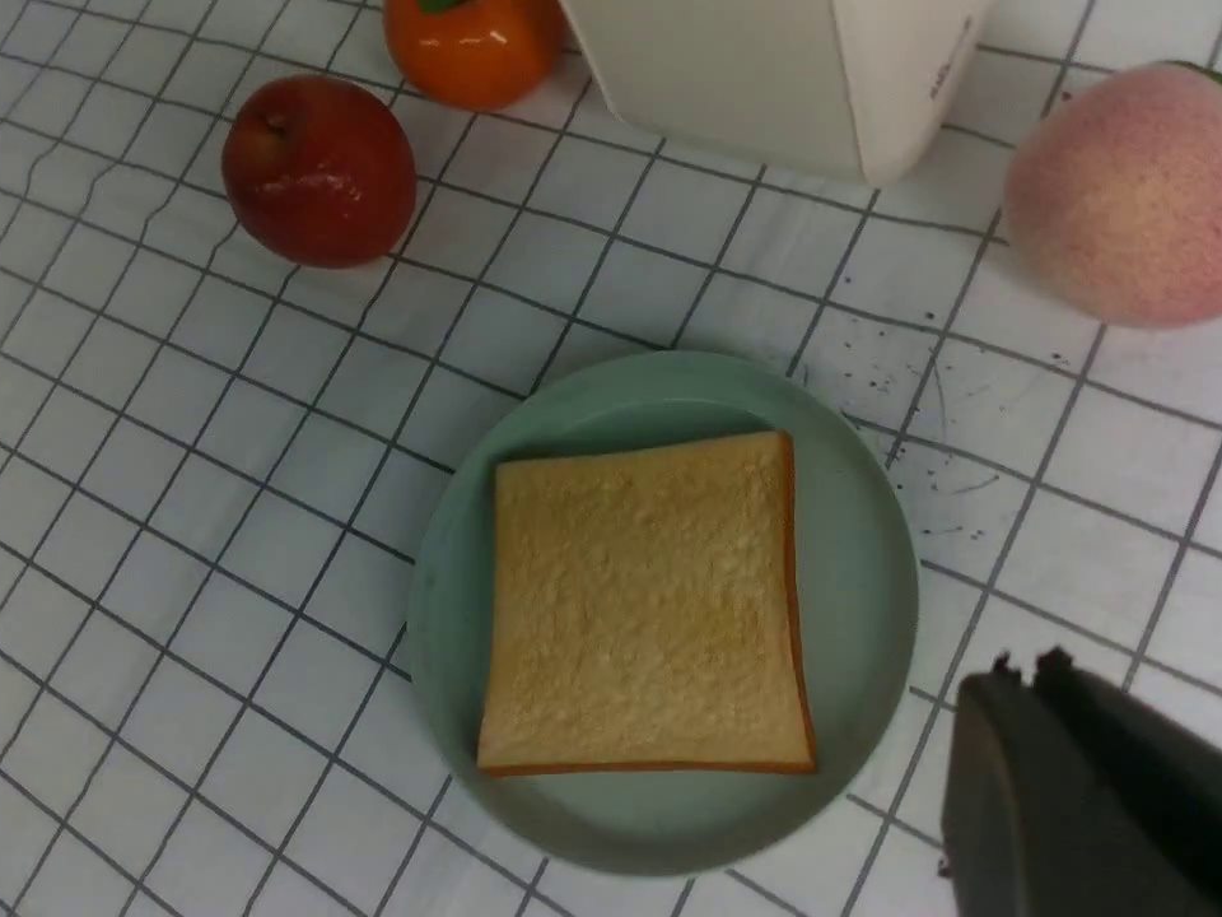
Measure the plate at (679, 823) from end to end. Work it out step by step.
True size ≈ 18.9 cm
Opposite edges: (531, 844), (794, 385)
Apparent size = √((794 − 531)² + (844 − 385)²) = 529 px
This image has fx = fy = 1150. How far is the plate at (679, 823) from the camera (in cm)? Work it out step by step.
Distance = focal length × true size / apparent size = 1150 × 18.9 / 529 = 41.1 cm
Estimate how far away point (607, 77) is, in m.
0.44
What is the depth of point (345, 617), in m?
0.49
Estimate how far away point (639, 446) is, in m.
0.45
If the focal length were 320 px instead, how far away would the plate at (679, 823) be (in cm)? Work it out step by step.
Distance = focal length × true size / apparent size = 320 × 18.9 / 529 = 11.4 cm
